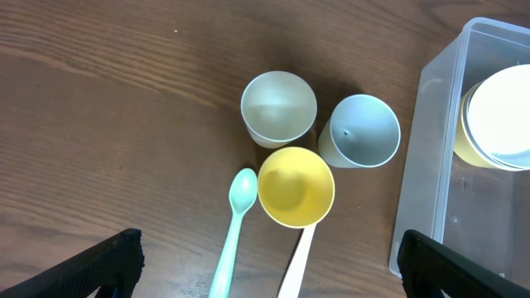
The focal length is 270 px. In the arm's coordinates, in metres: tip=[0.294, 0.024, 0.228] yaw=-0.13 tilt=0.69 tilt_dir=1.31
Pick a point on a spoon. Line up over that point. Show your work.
Spoon: pixel (243, 189)
Spot straight below the gripper: (243, 221)
Offset right in the picture ≈ -0.001 m
Offset up in the picture ≈ 0.039 m
Picture right, in the arm's axes = (cos(yaw), sin(yaw)) = (cos(-0.13), sin(-0.13)) = (0.992, -0.130)
Picture up, in the arm's axes = (-sin(yaw), cos(yaw)) = (0.130, 0.992)
Move = offset right × picture right + offset up × picture up = -0.001 × (0.992, -0.130) + 0.039 × (0.130, 0.992) = (0.004, 0.039) m
New position = tip + move = (0.294, 0.024) + (0.004, 0.039) = (0.298, 0.063) m
Length of the move = √(0.004² + 0.039²) = 0.039 m
Already lined up (within 0.02 m)? 0.039 ≥ 0.02, so no
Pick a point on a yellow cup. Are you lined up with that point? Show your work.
Yellow cup: pixel (295, 176)
Spot straight below the gripper: (243, 221)
Offset right in the picture ≈ 0.062 m
Offset up in the picture ≈ 0.056 m
Picture right, in the arm's axes = (cos(yaw), sin(yaw)) = (cos(-0.13), sin(-0.13)) = (0.992, -0.130)
Picture up, in the arm's axes = (-sin(yaw), cos(yaw)) = (0.130, 0.992)
Move = offset right × picture right + offset up × picture up = 0.062 × (0.992, -0.130) + 0.056 × (0.130, 0.992) = (0.069, 0.047) m
New position = tip + move = (0.294, 0.024) + (0.069, 0.047) = (0.363, 0.071) m
Length of the move = √(0.069² + 0.047²) = 0.083 m
Lined up (within 0.02 m)? 0.083 ≥ 0.02, so no
